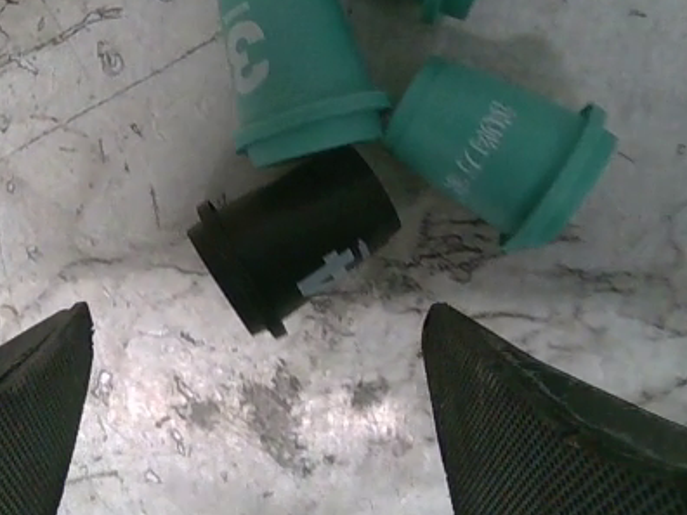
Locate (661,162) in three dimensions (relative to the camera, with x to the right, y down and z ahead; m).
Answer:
(0.078, -0.024, 0.176)

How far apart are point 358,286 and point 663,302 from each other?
0.258ft

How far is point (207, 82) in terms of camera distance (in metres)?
0.169

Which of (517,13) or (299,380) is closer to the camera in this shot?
(517,13)

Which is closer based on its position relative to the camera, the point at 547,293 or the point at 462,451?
the point at 462,451

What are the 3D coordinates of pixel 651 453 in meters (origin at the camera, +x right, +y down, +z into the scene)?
(0.032, 0.021, 0.076)

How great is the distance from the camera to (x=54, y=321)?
0.421 feet

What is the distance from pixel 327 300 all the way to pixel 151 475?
7.5 cm

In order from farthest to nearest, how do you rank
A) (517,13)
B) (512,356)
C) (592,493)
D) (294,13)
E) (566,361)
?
(566,361), (517,13), (294,13), (512,356), (592,493)

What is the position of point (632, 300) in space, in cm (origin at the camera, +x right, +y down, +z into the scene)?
(7.4, 1.1, 18.5)

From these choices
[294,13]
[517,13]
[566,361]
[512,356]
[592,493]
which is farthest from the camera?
[566,361]

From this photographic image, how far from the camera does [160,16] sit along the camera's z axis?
0.164 meters

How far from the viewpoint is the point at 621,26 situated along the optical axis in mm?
168

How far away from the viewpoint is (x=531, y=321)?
0.186 meters

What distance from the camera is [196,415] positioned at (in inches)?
7.54

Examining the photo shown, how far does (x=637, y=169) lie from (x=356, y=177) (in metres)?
0.074

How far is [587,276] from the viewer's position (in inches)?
7.21

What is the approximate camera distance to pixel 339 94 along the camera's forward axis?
5.54 inches

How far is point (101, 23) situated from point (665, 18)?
5.36 inches

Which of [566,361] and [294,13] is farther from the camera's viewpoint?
[566,361]

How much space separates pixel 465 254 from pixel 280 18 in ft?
0.256

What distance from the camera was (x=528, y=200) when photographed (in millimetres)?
147
